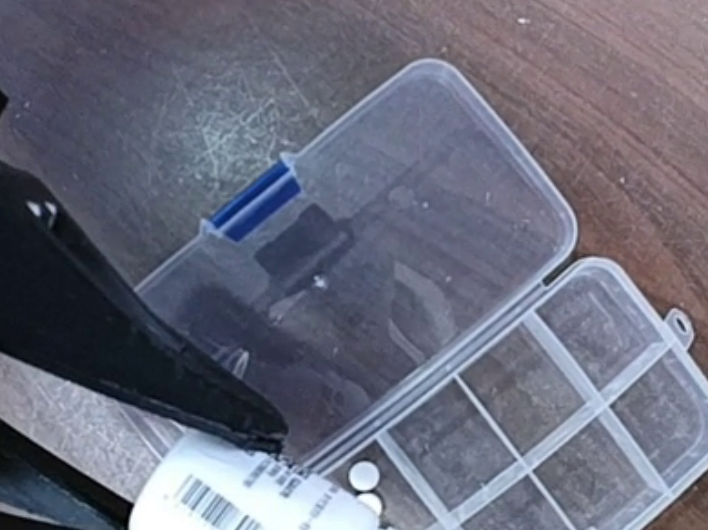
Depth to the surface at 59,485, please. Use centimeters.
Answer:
11.4 centimeters
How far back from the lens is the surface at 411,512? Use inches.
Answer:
6.3 inches
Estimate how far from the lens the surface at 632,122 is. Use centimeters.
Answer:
17.4 centimeters
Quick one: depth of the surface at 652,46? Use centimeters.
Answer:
17.7 centimeters
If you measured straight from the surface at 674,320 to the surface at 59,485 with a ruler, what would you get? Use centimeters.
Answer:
16.4 centimeters
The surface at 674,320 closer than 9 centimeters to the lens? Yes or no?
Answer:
no
